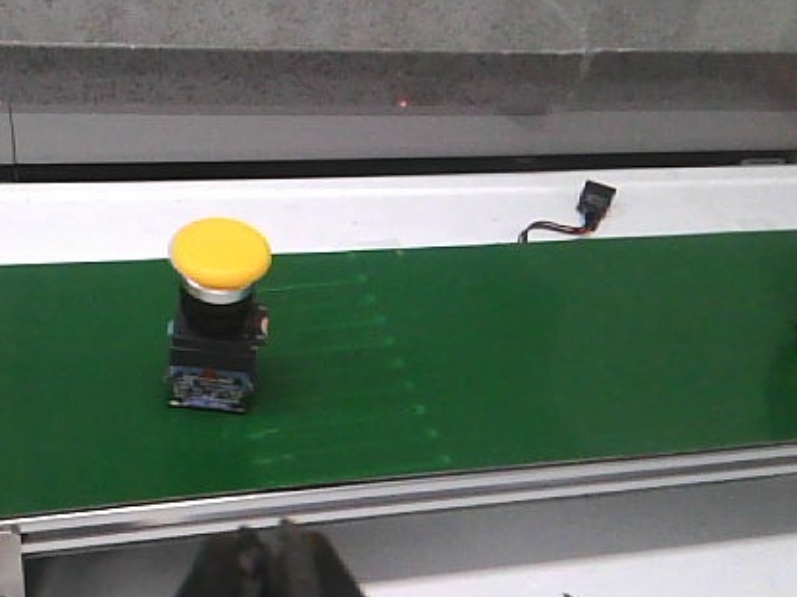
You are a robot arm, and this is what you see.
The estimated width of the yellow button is 3.7 cm.
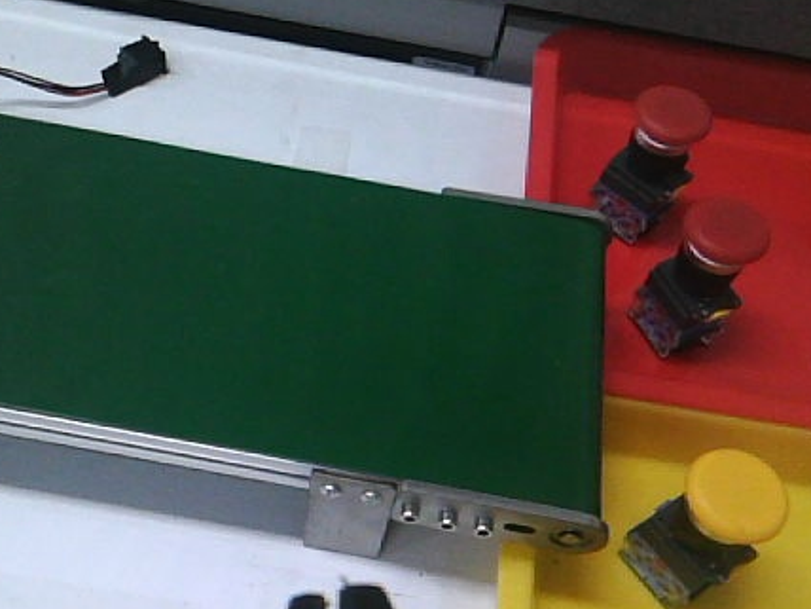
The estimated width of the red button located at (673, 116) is 3.5 cm.
